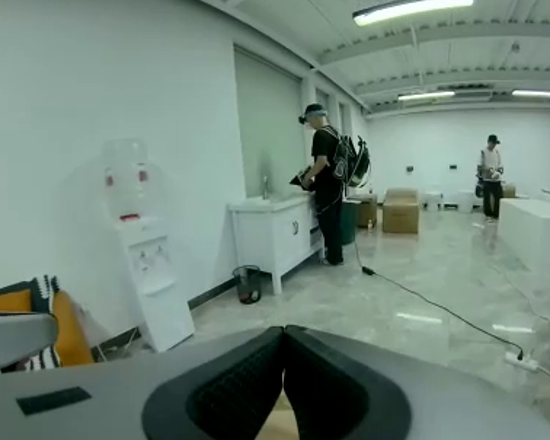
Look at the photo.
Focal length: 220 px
distance from camera to the surface at (125, 99) - 1.3m
range the surface at (332, 252) to the surface at (125, 99) - 2.3m
distant one of the surface at (428, 214), the surface at (422, 246) - The surface at (428, 214)
3D dist the surface at (422, 246) to the surface at (156, 93) - 3.3m
the surface at (332, 252) distance from viewpoint - 2.4m
